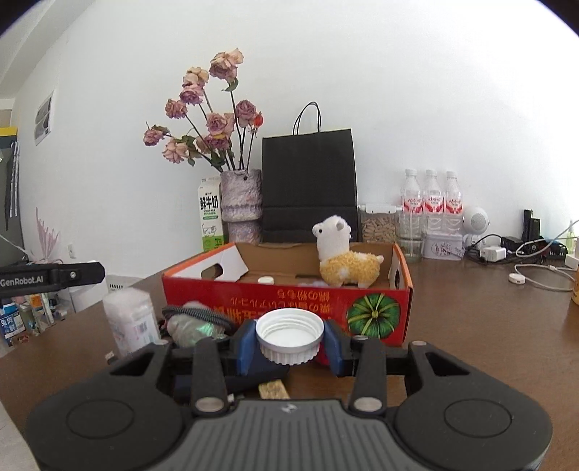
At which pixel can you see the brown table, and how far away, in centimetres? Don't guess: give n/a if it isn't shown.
<469, 325>, 29.6 cm
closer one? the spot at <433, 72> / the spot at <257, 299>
spot at <257, 299>
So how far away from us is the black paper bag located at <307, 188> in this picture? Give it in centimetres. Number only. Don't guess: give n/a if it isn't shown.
68.6
